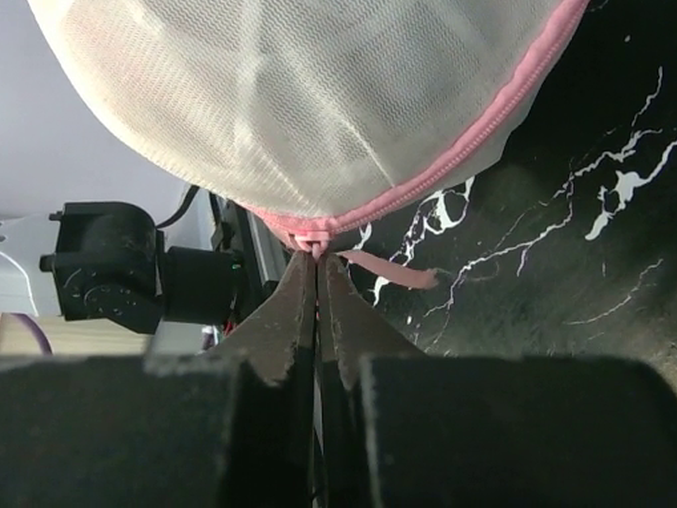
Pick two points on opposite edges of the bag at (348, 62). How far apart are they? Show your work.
Actual span ≈ 12.8 cm
Edges: (60, 62), (553, 62)
Span in pixels = 553 − 60 = 493 px
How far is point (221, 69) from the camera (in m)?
0.12
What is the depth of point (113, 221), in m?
0.39
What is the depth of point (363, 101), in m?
0.12
